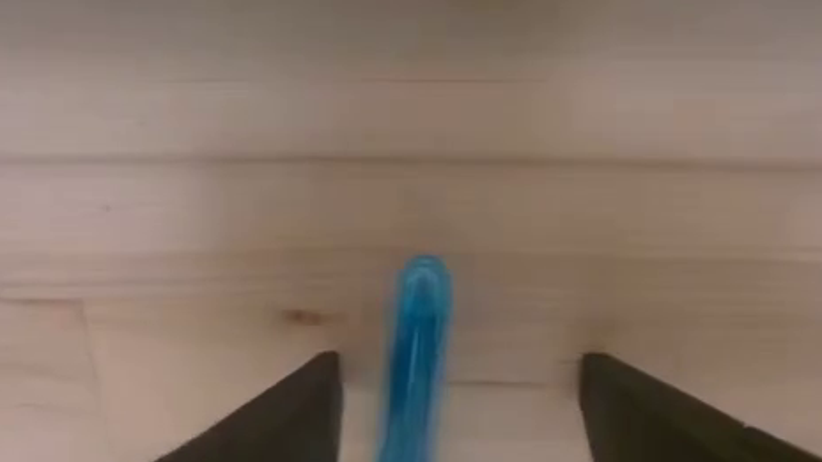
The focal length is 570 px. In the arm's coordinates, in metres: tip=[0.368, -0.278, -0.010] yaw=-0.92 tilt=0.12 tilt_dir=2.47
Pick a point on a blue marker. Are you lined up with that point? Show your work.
Blue marker: pixel (415, 402)
Going straight down, the gripper lands at: (467, 376)
Offset right in the picture ~ -0.009 m
Offset up in the picture ~ -0.002 m
Picture right, in the arm's axes = (cos(yaw), sin(yaw)) = (cos(-0.92), sin(-0.92)) = (0.606, -0.796)
Picture up, in the arm's axes = (-sin(yaw), cos(yaw)) = (0.796, 0.606)
Move = offset right * picture right + offset up * picture up = -0.009 * (0.606, -0.796) + (-0.002) * (0.796, 0.606) = (-0.007, 0.006) m
New position = tip + move = (0.368, -0.278) + (-0.007, 0.006) = (0.361, -0.272) m
Distance to move = sqrt((-0.007)**2 + 0.006**2) = 0.009 m
Lined up (within 0.02 m)? 0.009 < 0.02, so yes
